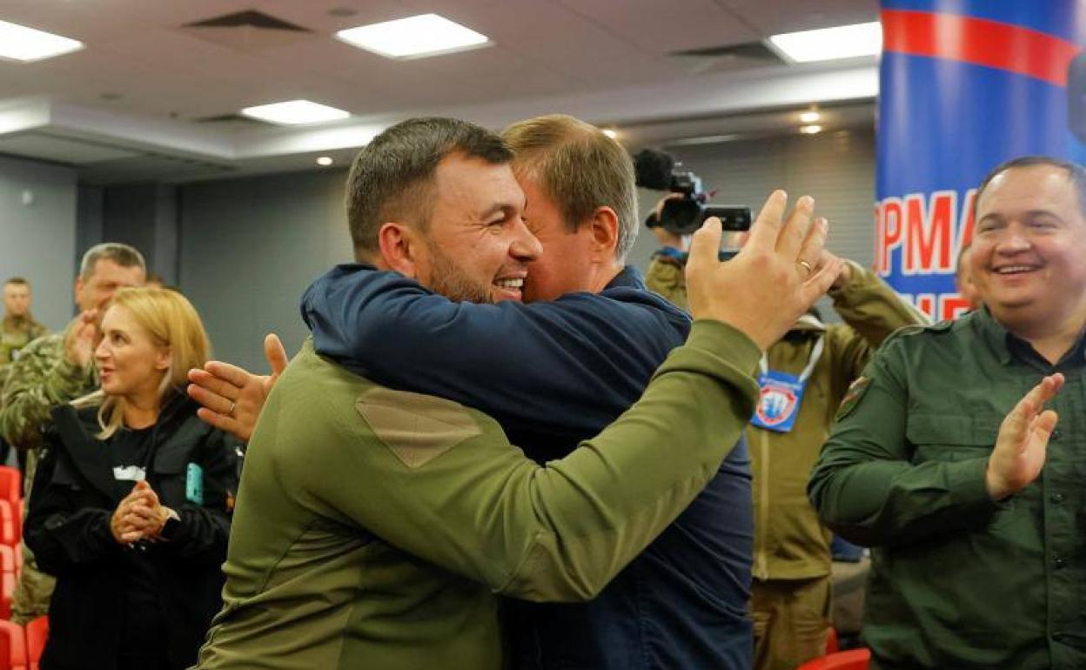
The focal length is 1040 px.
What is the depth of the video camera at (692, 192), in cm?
305.9
